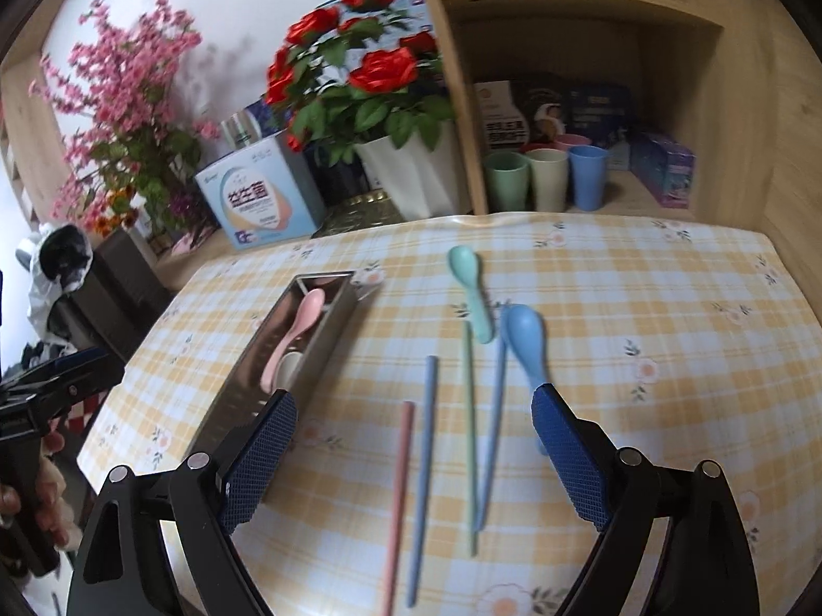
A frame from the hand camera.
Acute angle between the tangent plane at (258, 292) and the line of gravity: 90°
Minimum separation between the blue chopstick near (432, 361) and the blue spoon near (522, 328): 6.7 cm
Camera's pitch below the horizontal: 41°
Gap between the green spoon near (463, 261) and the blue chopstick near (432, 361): 4.7 cm
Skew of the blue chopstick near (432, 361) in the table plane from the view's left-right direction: 79°
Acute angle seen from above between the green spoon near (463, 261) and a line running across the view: 89°
